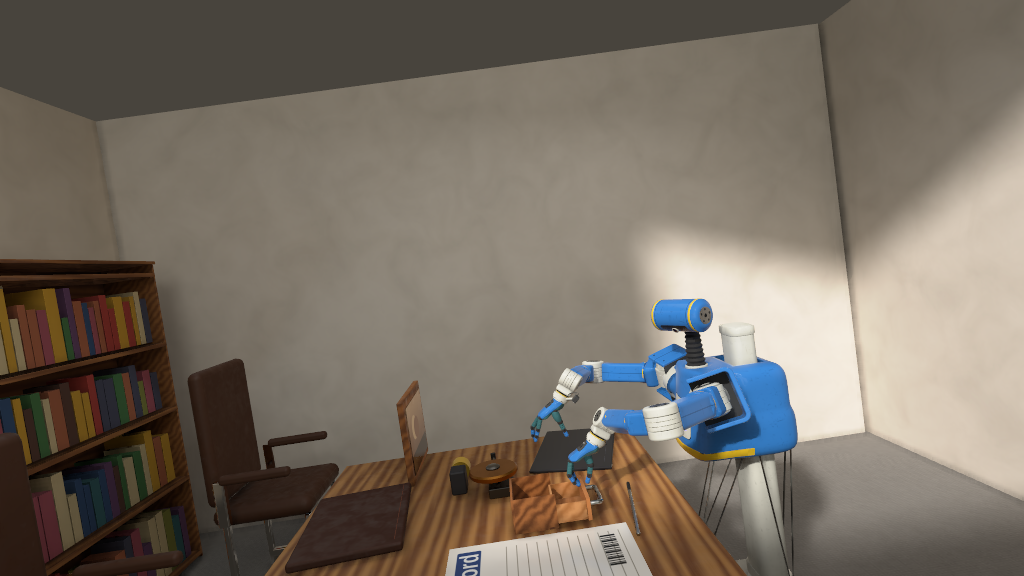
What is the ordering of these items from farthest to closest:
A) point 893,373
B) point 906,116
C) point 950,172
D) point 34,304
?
point 893,373, point 906,116, point 950,172, point 34,304

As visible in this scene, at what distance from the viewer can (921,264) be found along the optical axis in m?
3.250

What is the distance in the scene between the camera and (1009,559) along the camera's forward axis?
93.35 inches

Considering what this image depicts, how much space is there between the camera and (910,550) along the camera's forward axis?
2.532 meters

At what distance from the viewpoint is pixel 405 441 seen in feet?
7.168

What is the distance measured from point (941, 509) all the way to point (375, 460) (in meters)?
3.425

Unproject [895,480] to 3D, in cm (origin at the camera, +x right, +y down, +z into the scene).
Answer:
(229.2, 115.1, 320.5)

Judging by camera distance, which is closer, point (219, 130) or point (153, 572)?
point (153, 572)

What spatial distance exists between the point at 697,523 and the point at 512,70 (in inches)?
125.69

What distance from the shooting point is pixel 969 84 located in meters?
2.767

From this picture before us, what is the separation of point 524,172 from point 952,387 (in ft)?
9.678

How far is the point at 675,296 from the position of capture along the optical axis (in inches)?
153.50

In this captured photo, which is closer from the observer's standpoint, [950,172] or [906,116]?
[950,172]

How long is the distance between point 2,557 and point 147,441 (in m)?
1.586

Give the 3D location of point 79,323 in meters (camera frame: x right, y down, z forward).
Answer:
(-2.282, 0.187, 2.830)

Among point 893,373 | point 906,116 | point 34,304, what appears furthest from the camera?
point 893,373

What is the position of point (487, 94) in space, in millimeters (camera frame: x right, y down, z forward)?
(-174, -1373, 3804)

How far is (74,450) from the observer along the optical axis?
2.636 metres

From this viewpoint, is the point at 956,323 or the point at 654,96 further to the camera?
the point at 654,96

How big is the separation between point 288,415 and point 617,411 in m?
2.975

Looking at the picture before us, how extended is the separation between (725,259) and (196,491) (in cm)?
417.3

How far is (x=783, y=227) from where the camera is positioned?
3.901 metres

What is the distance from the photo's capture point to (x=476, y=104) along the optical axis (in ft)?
12.483
